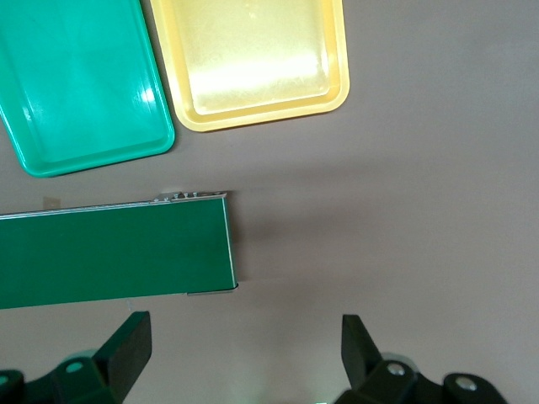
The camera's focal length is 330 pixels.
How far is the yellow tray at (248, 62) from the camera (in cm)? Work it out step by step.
True span ~ 26.6 cm
Opposite edges: (165, 66), (345, 50)
Span in the image = sqrt((345 - 165)**2 + (66 - 50)**2) = 181 px
Distance = focal length * true span / span in the image = 330 * 26.6 / 181 = 48.5 cm
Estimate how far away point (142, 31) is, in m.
0.47
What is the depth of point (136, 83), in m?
0.50
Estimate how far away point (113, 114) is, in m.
0.52
